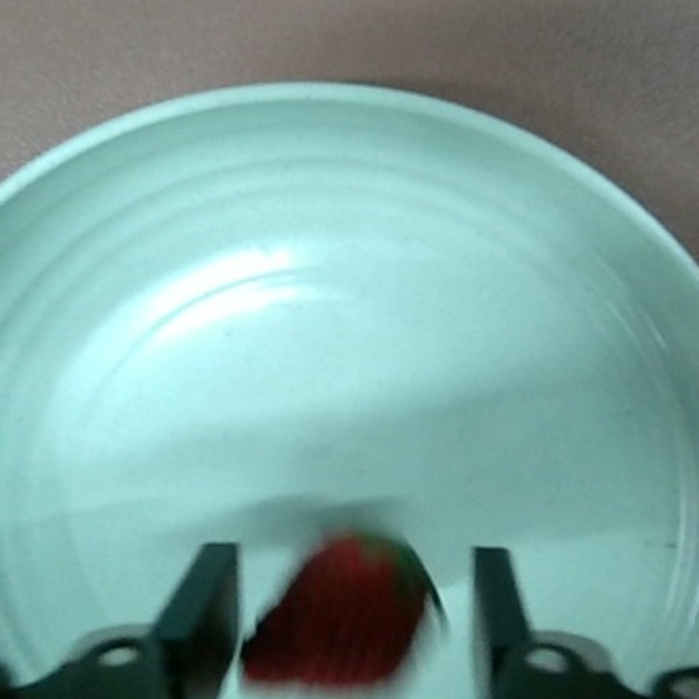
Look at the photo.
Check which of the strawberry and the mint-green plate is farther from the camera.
the mint-green plate

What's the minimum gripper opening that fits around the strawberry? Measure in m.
0.024 m

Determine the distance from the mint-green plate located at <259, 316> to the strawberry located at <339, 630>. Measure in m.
0.069 m

